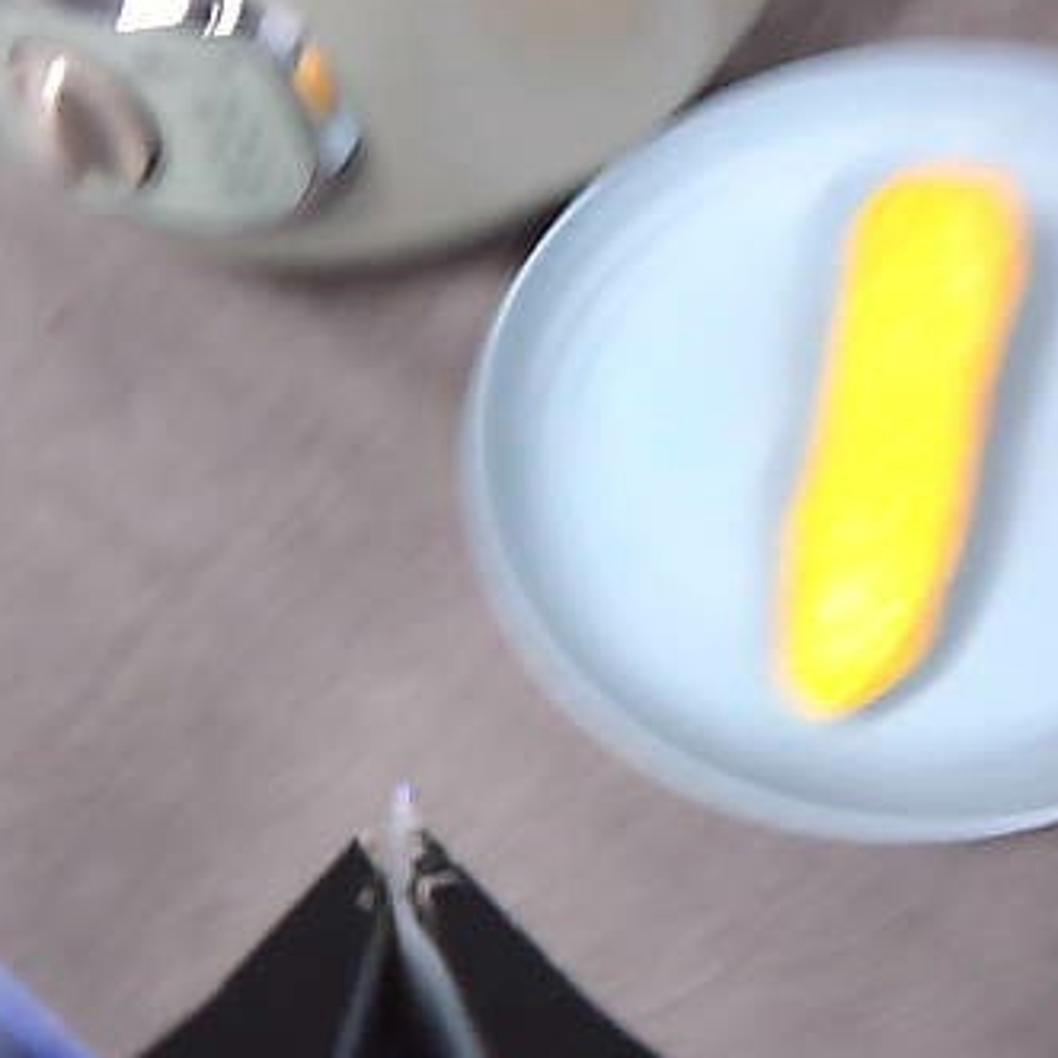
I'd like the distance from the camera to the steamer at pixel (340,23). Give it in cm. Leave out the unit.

31

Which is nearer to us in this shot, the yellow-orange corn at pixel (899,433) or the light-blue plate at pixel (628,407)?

yellow-orange corn

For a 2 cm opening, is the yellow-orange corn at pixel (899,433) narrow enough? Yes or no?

No

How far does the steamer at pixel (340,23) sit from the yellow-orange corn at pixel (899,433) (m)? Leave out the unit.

0.15

